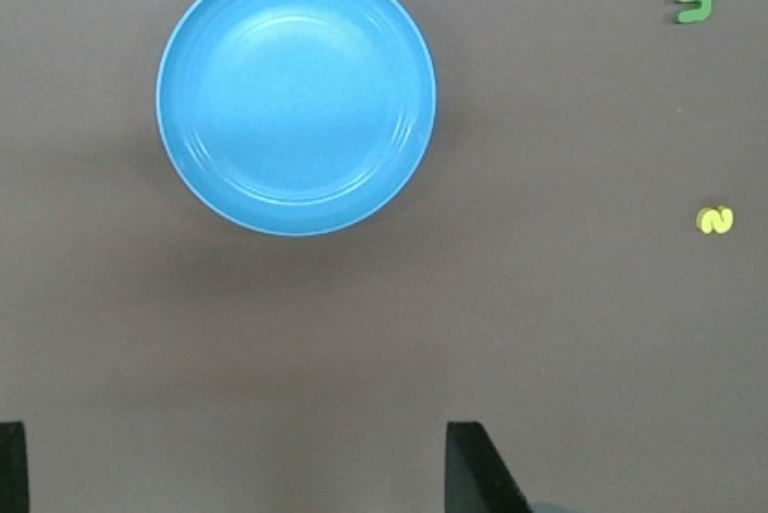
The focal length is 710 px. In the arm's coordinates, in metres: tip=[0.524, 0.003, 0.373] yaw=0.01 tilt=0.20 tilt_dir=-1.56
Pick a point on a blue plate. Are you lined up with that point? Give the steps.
Blue plate: pixel (296, 96)
Spot straight below the gripper: (267, 109)
Error right in the image ≈ 0.022 m
Error up in the image ≈ 0.009 m
Image right, in the arm's axes = (cos(yaw), sin(yaw)) = (cos(0.01), sin(0.01)) = (1.000, 0.010)
Image up, in the arm's axes = (-sin(yaw), cos(yaw)) = (-0.010, 1.000)
Move = error right · image right + error up · image up = 0.022 · (1.000, 0.010) + 0.009 · (-0.010, 1.000) = (0.022, 0.009) m
New position = tip + move = (0.524, 0.003) + (0.022, 0.009) = (0.546, 0.012) m
Length of the move = √(0.022² + 0.009²) = 0.024 m
Lined up (within 0.02 m)? 0.024 ≥ 0.02, so no
